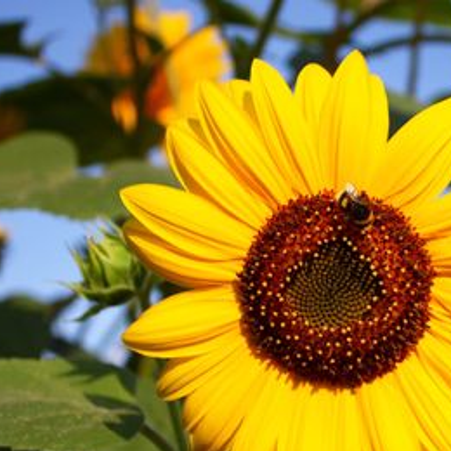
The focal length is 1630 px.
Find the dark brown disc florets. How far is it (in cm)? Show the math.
Pixel: (335, 290)
Edge pixels: (240, 302), (432, 276)
Span in the image = √((432 - 240)² + (302 - 276)²) = 194 px
True span ≈ 6.1 cm
Depth = focal length · true span / span in the image = 1630 · 6.1 / 194 = 51.3 cm
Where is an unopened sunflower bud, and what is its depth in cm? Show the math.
Pixel: (108, 271)
Edge pixels: (106, 229), (110, 306)
Span in the image = √((110 - 106)² + (306 - 229)²) = 77 px
True span ≈ 2.4 cm
Depth = focal length · true span / span in the image = 1630 · 2.4 / 77 = 50.8 cm
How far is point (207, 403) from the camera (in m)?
0.477
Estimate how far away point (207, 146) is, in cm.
48.0
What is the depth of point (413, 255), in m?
0.502
